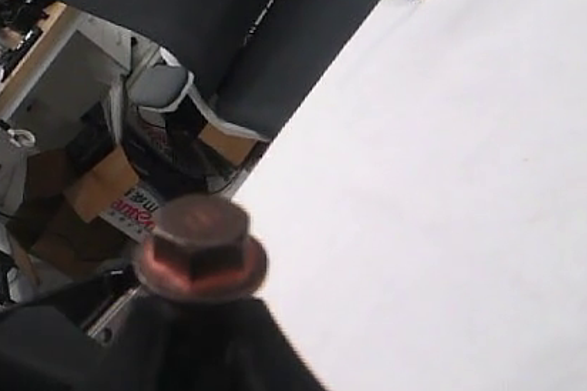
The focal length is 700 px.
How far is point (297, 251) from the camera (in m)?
0.61
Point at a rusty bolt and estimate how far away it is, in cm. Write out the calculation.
Pixel: (198, 257)
Edges: (140, 249), (262, 249)
Span in pixels = 262 - 140 = 122 px
Physical span ≈ 1.8 cm
Distance from the camera = focal length × physical span / span in pixels = 700 × 1.8 / 122 = 10.3 cm
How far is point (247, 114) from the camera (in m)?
1.43
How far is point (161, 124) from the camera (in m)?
2.12
